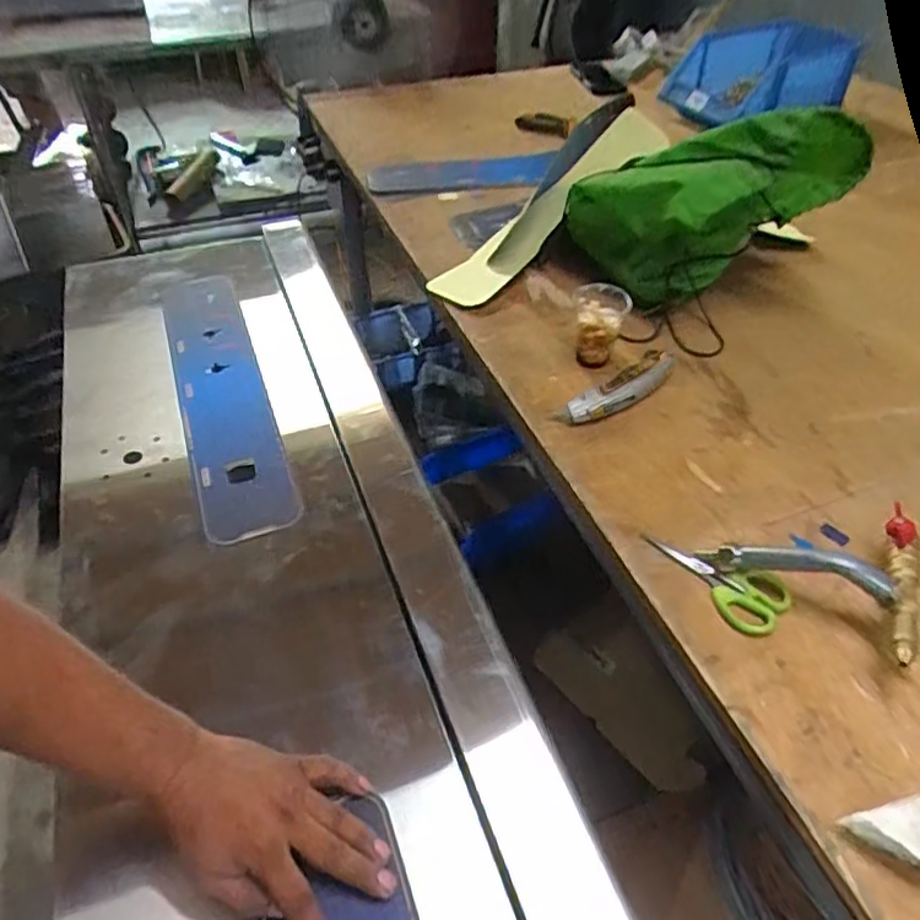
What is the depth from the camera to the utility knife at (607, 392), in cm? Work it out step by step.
Edges: (566, 423), (672, 357)
True span across the view ≈ 13.7 cm
Apparent span = √((672 - 566)² + (423 - 357)²) = 125 px
Focal length ≈ 710 px
Distance from the camera = focal length × true span / apparent span = 710 × 13.7 / 125 = 77.8 cm
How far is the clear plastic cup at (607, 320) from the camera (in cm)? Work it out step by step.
Edges: (602, 282), (602, 366)
True span across the view ≈ 9.6 cm
Apparent span = 366 - 282 = 84 px
Distance from the camera = focal length × true span / apparent span = 710 × 9.6 / 84 = 81.1 cm
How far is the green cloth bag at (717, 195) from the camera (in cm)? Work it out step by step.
Edges: (580, 249), (870, 134)
True span across the view ≈ 37.4 cm
Apparent span = √((870 - 580)² + (249 - 134)²) = 312 px
Distance from the camera = focal length × true span / apparent span = 710 × 37.4 / 312 = 85.1 cm
